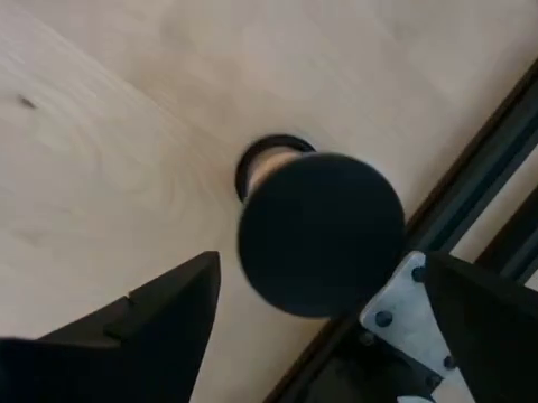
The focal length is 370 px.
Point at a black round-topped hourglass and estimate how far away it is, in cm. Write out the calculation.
Pixel: (321, 234)
Endpoints: (282, 310), (339, 153)
Size in pixels = sqrt((339 - 282)^2 + (310 - 153)^2) = 167 px
Actual size: about 4.5 cm
Depth = focal length * actual size / size in pixels = 370 * 4.5 / 167 = 10.0 cm
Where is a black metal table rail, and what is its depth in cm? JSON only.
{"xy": [509, 147], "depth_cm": 18.6}
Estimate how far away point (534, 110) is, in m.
0.183
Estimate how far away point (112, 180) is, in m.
0.173
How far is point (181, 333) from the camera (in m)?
0.079
